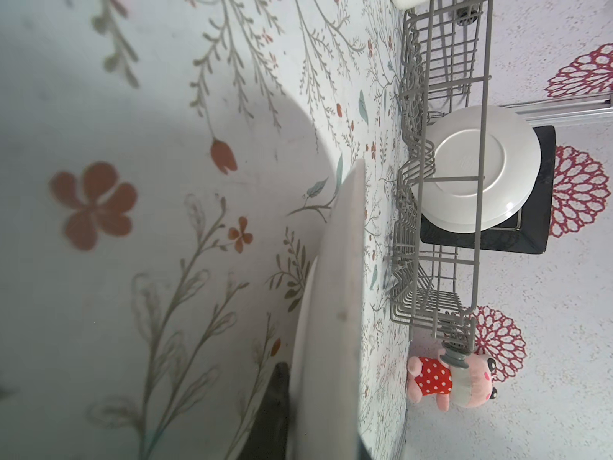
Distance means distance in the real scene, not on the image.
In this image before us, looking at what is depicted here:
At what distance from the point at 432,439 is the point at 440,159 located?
0.655 meters

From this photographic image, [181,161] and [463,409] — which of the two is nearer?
[181,161]

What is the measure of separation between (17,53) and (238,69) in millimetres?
51

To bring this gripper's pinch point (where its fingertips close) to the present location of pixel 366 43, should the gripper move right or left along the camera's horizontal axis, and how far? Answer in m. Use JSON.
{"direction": "right", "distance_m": 0.041}

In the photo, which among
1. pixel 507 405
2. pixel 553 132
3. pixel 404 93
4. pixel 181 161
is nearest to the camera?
pixel 181 161

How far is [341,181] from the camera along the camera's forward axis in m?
0.157

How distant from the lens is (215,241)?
0.077m

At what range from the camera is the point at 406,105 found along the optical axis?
0.303 meters

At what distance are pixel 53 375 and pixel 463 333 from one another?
12.33 inches

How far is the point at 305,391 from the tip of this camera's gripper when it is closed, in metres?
0.033

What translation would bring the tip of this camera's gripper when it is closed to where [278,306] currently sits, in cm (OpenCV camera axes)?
(-1.3, -2.0, 1.0)

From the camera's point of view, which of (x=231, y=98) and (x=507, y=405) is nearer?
(x=231, y=98)

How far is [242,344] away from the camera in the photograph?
0.294ft

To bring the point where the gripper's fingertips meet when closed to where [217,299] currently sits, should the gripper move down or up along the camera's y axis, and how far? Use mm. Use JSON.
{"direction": "up", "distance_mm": 30}

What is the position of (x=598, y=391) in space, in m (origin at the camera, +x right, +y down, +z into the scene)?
(0.597, 0.308, 0.519)

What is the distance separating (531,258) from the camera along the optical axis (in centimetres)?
59.2

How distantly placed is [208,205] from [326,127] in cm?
8.5

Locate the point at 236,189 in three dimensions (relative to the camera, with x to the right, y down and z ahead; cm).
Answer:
(-2.3, -1.2, 8.3)

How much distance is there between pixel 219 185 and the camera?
7.7cm

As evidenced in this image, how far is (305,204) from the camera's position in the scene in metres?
0.121

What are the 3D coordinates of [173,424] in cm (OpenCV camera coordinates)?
(-3.5, 4.8, 6.9)

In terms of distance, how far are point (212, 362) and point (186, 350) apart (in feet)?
0.037

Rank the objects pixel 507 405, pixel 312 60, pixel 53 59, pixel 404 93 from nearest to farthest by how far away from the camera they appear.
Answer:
pixel 53 59 < pixel 312 60 < pixel 404 93 < pixel 507 405

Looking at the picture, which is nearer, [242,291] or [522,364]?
[242,291]

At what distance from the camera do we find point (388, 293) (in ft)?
1.028

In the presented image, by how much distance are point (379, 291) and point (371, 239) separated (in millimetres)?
73

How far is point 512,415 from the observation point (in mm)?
579
